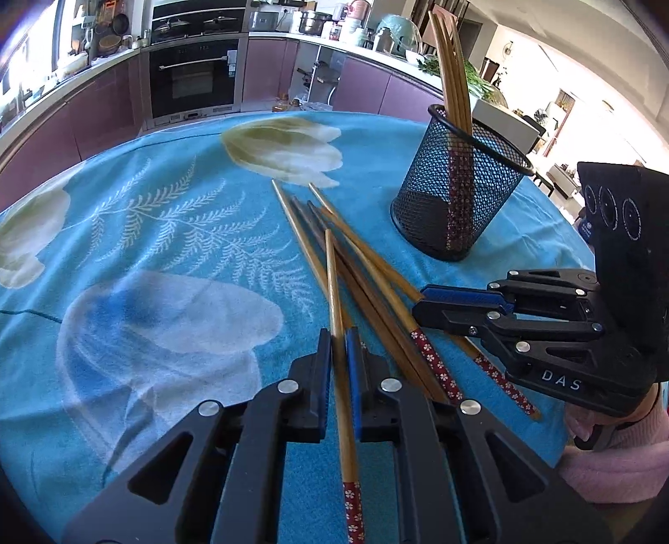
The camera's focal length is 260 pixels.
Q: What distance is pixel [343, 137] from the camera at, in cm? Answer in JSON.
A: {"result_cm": 26.7}
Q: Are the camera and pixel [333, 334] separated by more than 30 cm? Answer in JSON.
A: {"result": false}
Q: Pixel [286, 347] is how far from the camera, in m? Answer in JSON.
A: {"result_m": 0.125}
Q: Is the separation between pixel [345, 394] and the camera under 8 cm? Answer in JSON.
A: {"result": false}
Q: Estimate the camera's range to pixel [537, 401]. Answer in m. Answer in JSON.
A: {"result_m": 0.128}
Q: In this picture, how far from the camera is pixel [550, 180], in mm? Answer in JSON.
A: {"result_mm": 1630}
